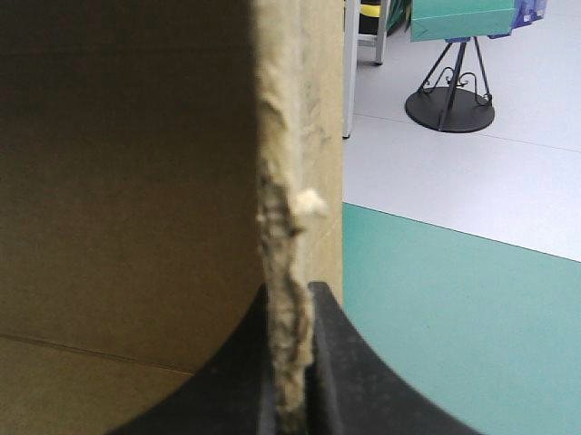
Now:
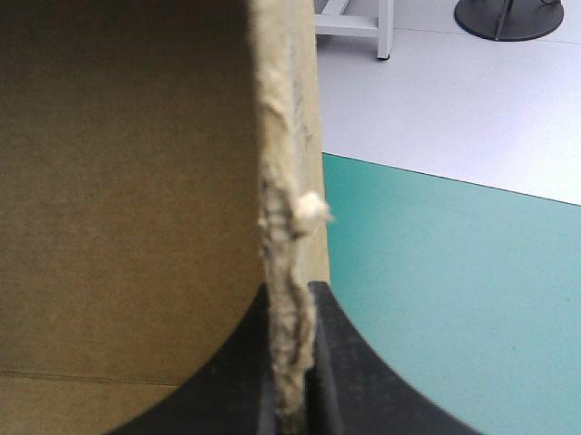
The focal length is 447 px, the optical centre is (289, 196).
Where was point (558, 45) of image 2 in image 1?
[490, 139]
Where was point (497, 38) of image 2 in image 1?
[439, 129]
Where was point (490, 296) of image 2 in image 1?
[410, 293]
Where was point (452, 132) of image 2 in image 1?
[400, 203]
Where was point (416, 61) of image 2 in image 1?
[371, 141]
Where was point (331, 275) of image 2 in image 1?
hidden
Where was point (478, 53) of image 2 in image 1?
[424, 139]
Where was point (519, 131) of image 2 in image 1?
[456, 206]
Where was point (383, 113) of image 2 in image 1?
[342, 183]
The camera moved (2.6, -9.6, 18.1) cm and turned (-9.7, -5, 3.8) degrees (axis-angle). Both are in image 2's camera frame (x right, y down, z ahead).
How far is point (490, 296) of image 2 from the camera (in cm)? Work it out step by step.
Same point in image 1: (410, 293)
Lens distortion: small
Without the rotation = (410, 293) rotated by (9.7, 5, -3.8) degrees = (454, 208)
Shift in y = 208 − 296 = -88 px
Pixels from centre = 208 − 196 = 12 px
Depth = (focal length × move down − pixels from centre × move ahead) / shift = (447 × (-9.6) − 12 × 18.1) / (-88) = (-4291.2 − 217.2) / (-88) = -4508.4 / (-88) = 51.2 cm
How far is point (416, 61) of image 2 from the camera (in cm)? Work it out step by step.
Same point in image 1: (371, 141)
Lens distortion: small
Without the rotation = (371, 141) rotated by (9.7, 5, -3.8) degrees = (409, 53)
Shift in y = 53 − 61 = -8 px, too small to triangulate
Estimated depth ≈ 214.4 cm
